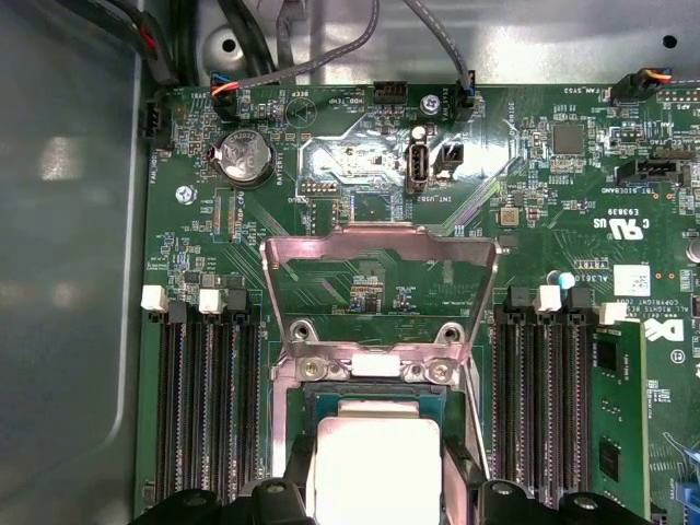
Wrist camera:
The memory stick located at x=618, y=416 is at a depth of 5.3 inches.
In this image, the depth of the point at x=681, y=323 is roughly 6.2 inches.
Of the point at x=485, y=441 and the point at x=7, y=287, the shallower in depth is the point at x=7, y=287.
The point at x=72, y=501 appears at a camera distance of 5.3 inches.
The point at x=619, y=183 is at a depth of 6.3 inches.
